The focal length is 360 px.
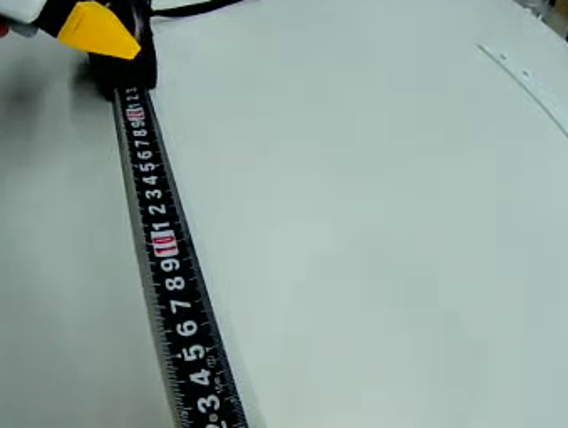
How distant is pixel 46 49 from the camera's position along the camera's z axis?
0.281 meters

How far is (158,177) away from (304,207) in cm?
7.5

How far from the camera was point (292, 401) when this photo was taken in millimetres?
125

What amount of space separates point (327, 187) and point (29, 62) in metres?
0.315

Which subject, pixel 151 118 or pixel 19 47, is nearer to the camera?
pixel 151 118

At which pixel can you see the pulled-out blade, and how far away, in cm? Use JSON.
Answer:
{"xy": [175, 282], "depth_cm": 13.7}

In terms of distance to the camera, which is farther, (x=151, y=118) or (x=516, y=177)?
(x=516, y=177)

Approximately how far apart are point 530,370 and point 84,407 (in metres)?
0.219

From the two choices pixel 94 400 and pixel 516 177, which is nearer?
pixel 94 400

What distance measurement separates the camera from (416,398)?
13.0 cm

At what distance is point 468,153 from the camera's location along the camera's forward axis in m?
0.225

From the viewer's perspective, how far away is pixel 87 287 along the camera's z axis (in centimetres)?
14.2

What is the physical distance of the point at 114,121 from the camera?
8.22 inches

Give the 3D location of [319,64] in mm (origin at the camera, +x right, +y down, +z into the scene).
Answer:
(30, -119, 263)

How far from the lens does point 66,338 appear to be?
12.7 cm

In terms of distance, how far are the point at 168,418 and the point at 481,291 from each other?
0.537 ft

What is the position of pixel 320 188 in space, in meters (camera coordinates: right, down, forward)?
(0.019, -0.014, 0.187)

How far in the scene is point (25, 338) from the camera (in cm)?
12.4
